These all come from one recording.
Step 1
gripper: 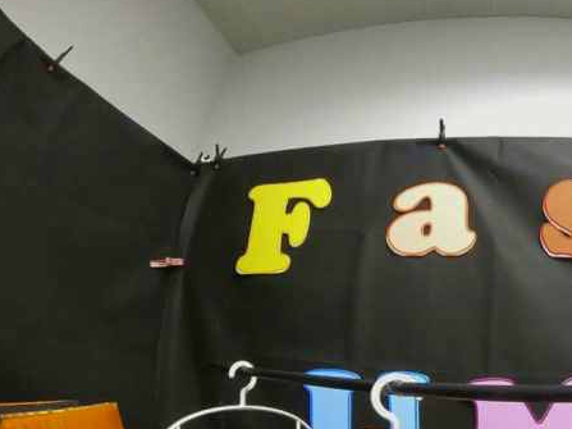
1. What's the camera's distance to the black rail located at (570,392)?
Around 24 centimetres.
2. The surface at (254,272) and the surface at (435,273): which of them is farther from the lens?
The surface at (254,272).
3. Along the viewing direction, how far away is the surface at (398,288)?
Around 96 centimetres.
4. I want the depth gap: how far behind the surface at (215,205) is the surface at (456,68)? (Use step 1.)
Around 44 centimetres.
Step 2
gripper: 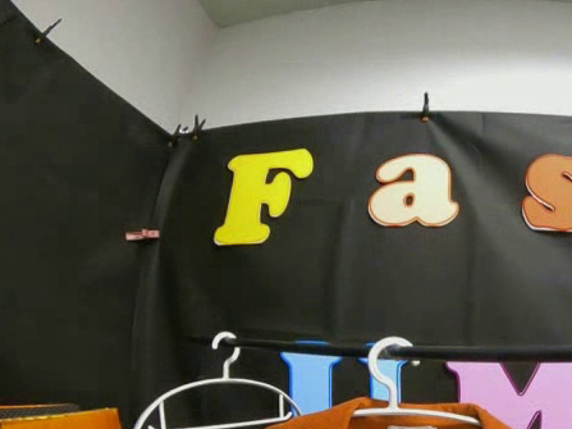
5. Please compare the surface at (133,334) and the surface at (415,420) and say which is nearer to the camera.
The surface at (415,420).
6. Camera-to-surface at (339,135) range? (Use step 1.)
Around 181 centimetres.
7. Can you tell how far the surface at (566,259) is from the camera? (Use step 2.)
Around 80 centimetres.
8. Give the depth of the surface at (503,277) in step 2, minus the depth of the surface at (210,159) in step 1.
-64 centimetres.
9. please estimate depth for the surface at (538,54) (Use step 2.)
Around 155 centimetres.
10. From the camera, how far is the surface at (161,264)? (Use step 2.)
Around 120 centimetres.
